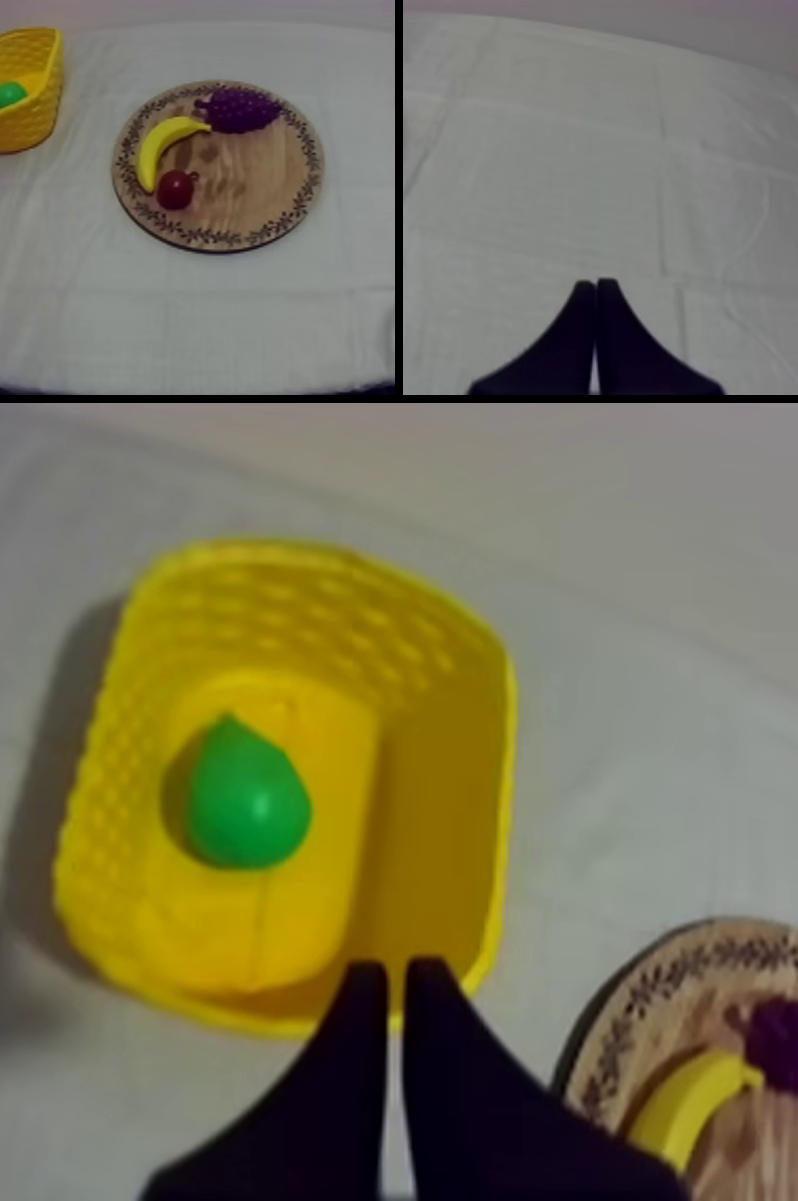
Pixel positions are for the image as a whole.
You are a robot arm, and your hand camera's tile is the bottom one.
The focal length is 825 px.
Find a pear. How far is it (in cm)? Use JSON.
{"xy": [243, 794], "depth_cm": 40.1}
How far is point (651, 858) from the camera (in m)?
0.535
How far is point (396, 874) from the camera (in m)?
0.448
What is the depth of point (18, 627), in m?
0.453
